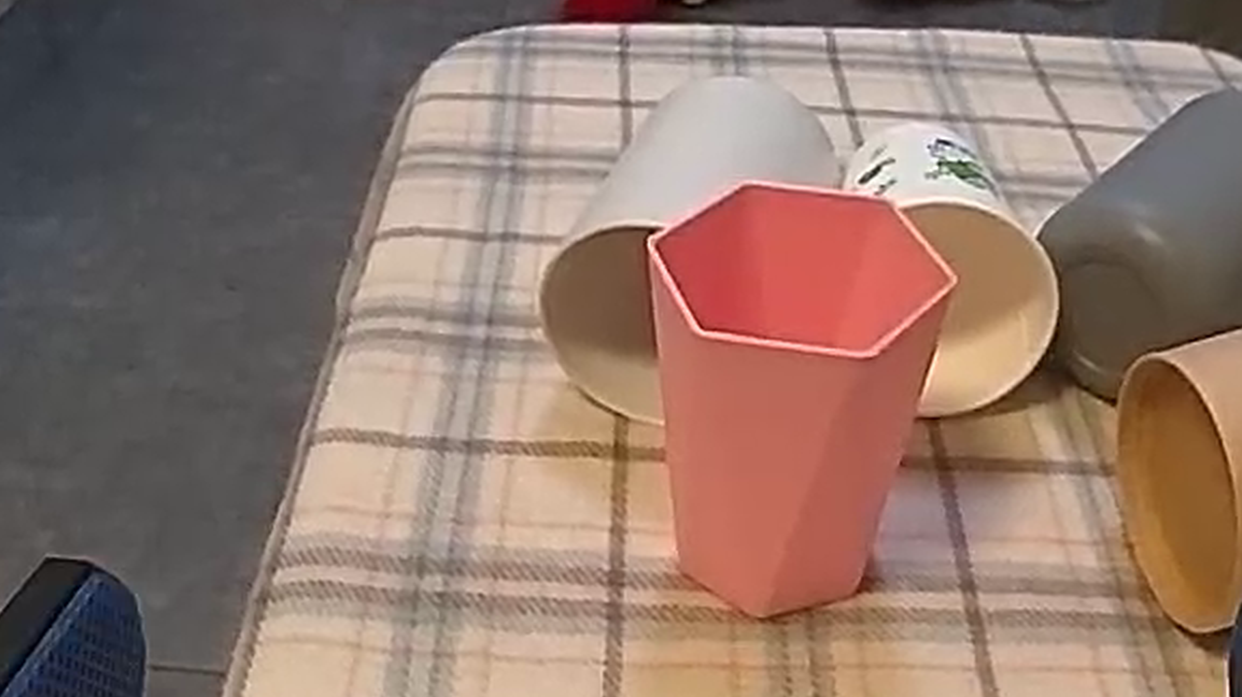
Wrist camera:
Suppose the pink hexagonal cup at (786,362) got nudged directly toward the white cup at (1012,293). Would it move to the left or right in the image?
right
If the pink hexagonal cup at (786,362) were mistakenly moved to exactly where the white cup at (1012,293) is, would it shift to the left or right?
right
